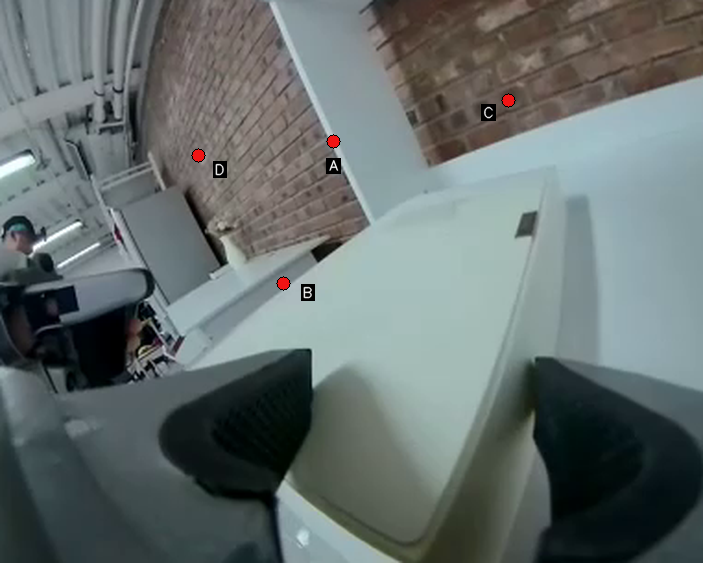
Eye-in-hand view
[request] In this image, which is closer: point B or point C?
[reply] point C
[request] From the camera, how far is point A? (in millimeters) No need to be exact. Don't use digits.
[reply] four hundred forty-seven millimetres
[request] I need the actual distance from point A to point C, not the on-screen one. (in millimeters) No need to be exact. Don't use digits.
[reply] three hundred ninety-two millimetres
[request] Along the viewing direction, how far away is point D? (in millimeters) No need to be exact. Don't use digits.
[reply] one thousand seven hundred seven millimetres
